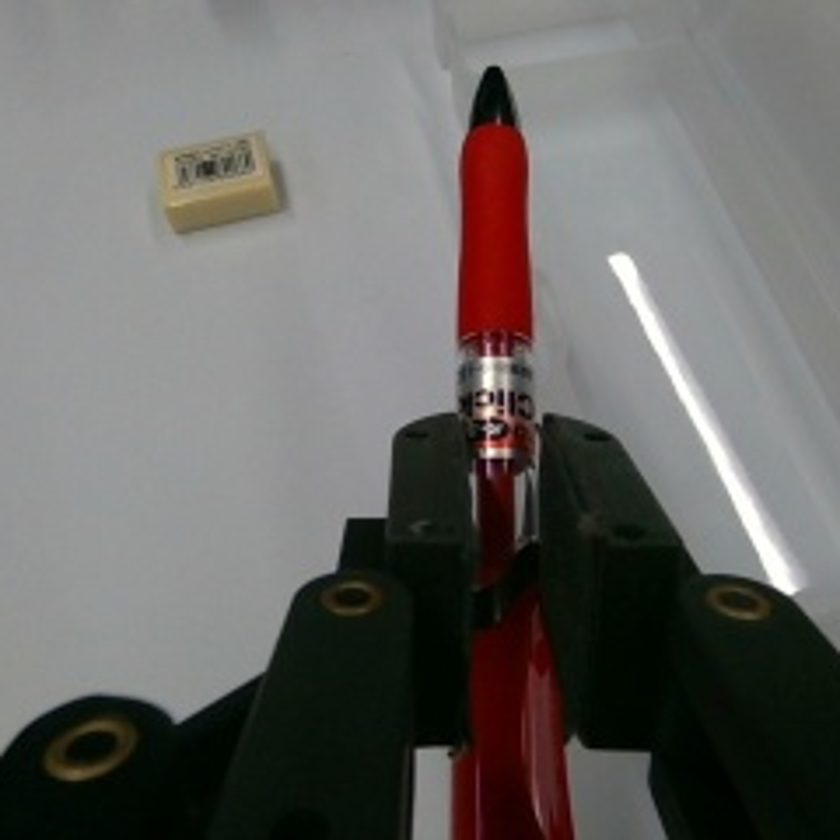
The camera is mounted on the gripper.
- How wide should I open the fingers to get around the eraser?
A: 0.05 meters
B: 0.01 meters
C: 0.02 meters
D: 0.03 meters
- D
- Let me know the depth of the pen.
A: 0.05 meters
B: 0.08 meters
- B
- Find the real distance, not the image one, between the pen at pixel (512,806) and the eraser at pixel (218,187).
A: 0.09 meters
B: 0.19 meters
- B
